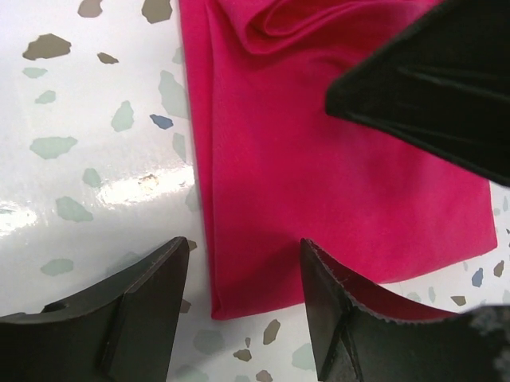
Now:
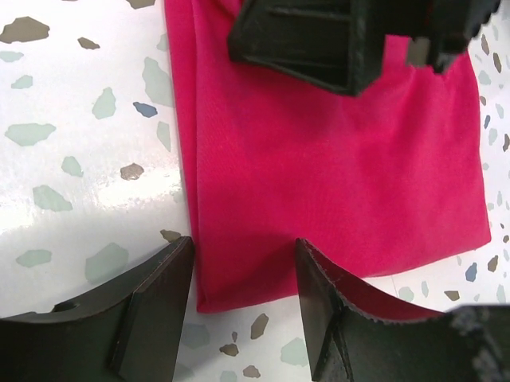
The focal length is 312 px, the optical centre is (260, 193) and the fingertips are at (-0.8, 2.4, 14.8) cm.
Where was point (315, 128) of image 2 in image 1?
[326, 139]
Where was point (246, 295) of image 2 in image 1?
[260, 302]
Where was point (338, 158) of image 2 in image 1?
[348, 170]
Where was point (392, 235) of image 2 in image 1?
[400, 243]
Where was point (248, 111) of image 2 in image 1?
[260, 123]
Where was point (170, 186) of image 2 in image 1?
[185, 196]
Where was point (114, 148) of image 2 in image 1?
[132, 159]
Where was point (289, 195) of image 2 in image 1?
[301, 204]
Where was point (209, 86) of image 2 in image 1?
[225, 98]
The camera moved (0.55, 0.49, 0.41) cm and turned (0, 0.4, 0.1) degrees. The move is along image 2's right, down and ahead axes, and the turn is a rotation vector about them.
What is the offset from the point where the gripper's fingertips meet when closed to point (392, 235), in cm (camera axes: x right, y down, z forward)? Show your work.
In image 1: (400, 243)
Lens distortion: small
Without the rotation = (400, 243) rotated by (0, -0.4, -0.1) degrees = (397, 243)
Shift in y = 243 − 235 = 8 px, too small to triangulate
Depth by eye ≈ 18.5 cm
Right of the camera = (x − centre x) × depth ÷ focal length = (392 − 260) × 18.5 ÷ 312 = 7.8 cm
Down from the camera = (y − centre y) × depth ÷ focal length = (235 − 193) × 18.5 ÷ 312 = 2.5 cm
From the fingertips = (right, down, depth) − fingertips = (7.8, 2.5, 18.5) − (-0.8, 2.4, 14.8) = (8.6, 0.1, 3.7) cm
If I closed now, would that point be between the fingertips? no
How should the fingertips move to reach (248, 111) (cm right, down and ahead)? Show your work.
In image 1: (260, 123)
Lens distortion: small
Without the rotation = (260, 123) rotated by (0, -0.4, -0.1) degrees = (258, 123)
Shift in y = 123 − 111 = 12 px
Pixels from centre = 123 − 193 = -70 px
Depth = (focal length × move down − pixels from centre × move ahead) ÷ shift = (312 × 0.49 − (-70) × 0.41) ÷ 12 = (152.88 − (-28.7)) ÷ 12 = 181.58 ÷ 12 = 15.1 cm
Right of the camera = (x − centre x) × depth ÷ focal length = (248 − 260) × 15.1 ÷ 312 = -0.6 cm
Down from the camera = (y − centre y) × depth ÷ focal length = (111 − 193) × 15.1 ÷ 312 = -4.0 cm
From the fingertips = (right, down, depth) − fingertips = (-0.6, -4.0, 15.1) − (-0.8, 2.4, 14.8) = (0.2, -6.4, 0.3) cm
If I closed now, would that point be between the fingertips? no
